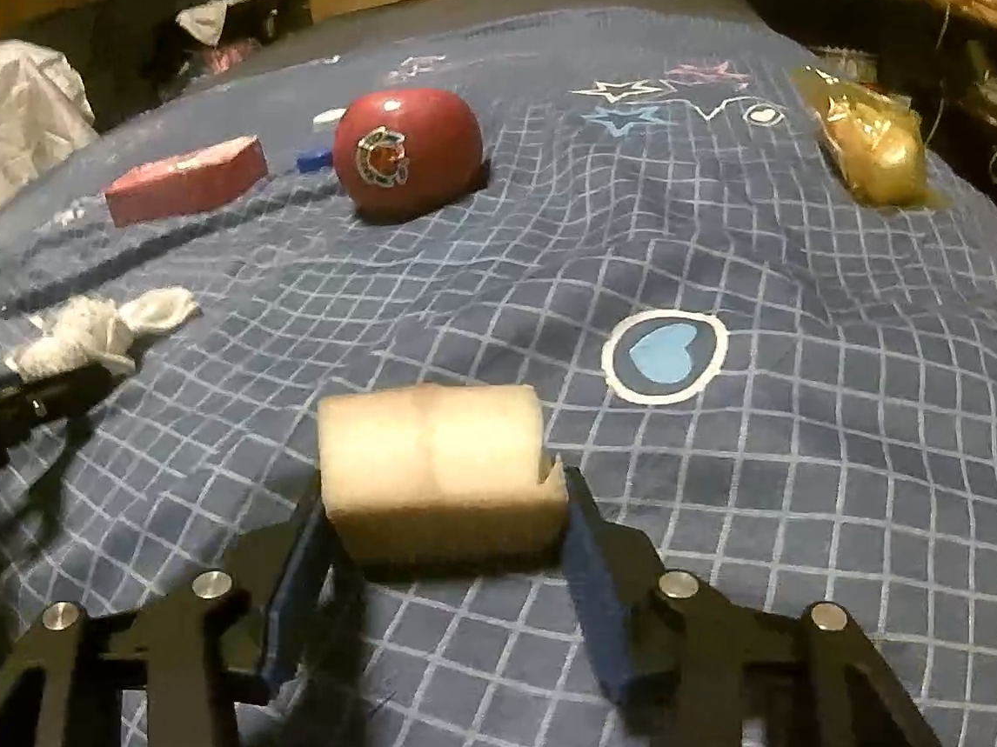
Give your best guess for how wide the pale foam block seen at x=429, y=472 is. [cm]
4.8
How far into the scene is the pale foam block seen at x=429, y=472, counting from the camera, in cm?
10.1
